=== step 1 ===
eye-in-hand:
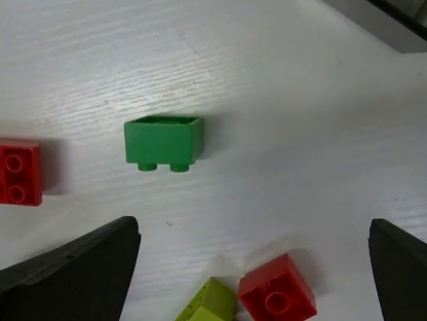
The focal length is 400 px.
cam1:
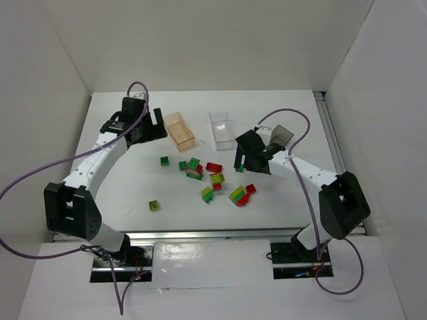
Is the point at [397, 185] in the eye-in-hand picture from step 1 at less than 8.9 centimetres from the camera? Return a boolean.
False

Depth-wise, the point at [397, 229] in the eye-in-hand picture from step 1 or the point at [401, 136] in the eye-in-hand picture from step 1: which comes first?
The point at [397, 229] in the eye-in-hand picture from step 1.

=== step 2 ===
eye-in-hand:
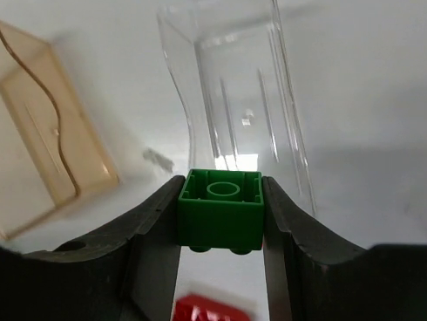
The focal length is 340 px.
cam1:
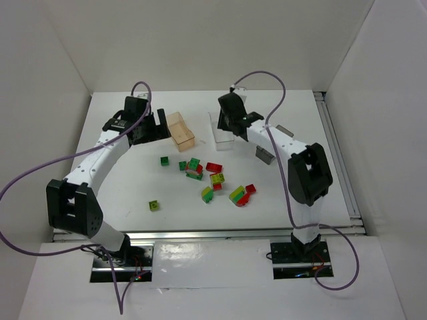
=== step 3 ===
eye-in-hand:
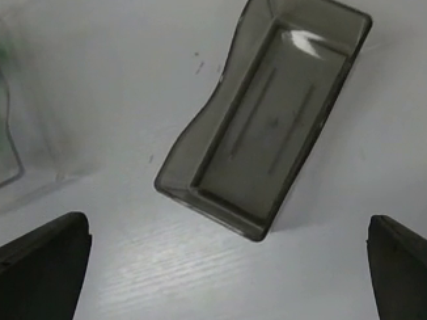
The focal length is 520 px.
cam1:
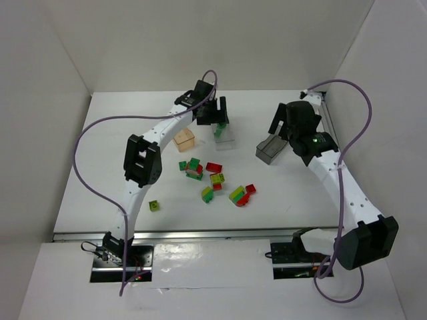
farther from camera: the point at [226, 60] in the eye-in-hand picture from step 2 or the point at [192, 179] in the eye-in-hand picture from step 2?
The point at [226, 60] in the eye-in-hand picture from step 2.

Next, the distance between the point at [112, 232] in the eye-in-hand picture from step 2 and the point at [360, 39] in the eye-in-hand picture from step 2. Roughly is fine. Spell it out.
Twenty-five centimetres.

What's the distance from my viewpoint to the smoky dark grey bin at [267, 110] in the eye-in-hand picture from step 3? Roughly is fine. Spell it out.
Thirty-nine centimetres.

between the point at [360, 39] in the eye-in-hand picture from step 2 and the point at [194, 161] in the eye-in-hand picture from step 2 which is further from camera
The point at [194, 161] in the eye-in-hand picture from step 2.

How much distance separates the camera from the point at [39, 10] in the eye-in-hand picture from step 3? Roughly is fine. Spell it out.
Forty-four centimetres.

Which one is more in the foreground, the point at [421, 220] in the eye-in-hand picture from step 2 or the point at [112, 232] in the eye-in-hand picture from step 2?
The point at [112, 232] in the eye-in-hand picture from step 2.

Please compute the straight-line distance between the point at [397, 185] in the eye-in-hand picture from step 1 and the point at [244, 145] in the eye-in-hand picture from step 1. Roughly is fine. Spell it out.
Nine centimetres.

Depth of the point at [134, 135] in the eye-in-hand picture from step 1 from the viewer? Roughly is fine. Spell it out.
Nineteen centimetres.

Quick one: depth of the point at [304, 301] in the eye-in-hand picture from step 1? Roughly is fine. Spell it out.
Twenty-one centimetres.

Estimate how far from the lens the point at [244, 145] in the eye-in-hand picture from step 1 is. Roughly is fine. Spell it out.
Twenty-two centimetres.

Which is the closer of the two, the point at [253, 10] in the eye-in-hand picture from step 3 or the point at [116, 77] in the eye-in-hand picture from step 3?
The point at [253, 10] in the eye-in-hand picture from step 3.

